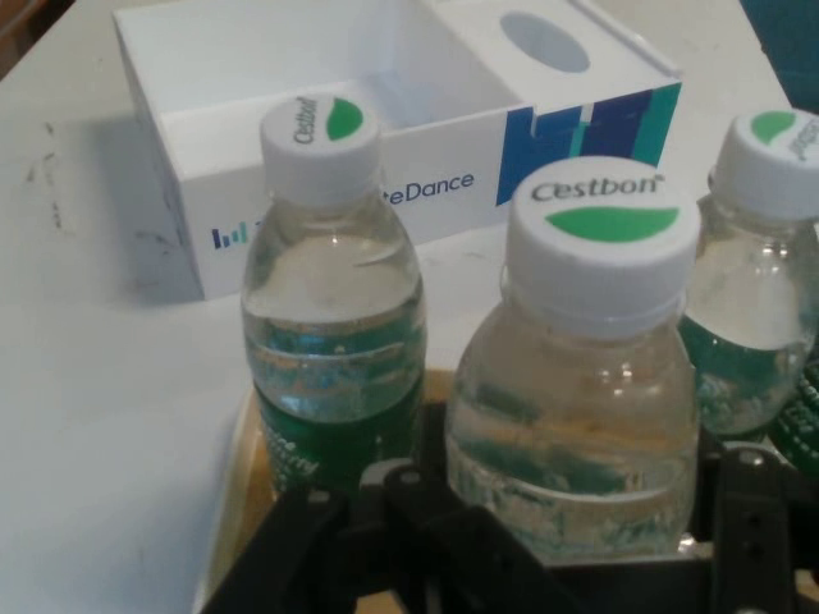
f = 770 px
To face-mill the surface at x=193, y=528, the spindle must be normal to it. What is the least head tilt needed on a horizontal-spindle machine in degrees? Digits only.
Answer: 90
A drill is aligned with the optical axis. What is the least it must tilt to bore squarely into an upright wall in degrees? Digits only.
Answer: 45
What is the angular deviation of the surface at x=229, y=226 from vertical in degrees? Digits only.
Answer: 0
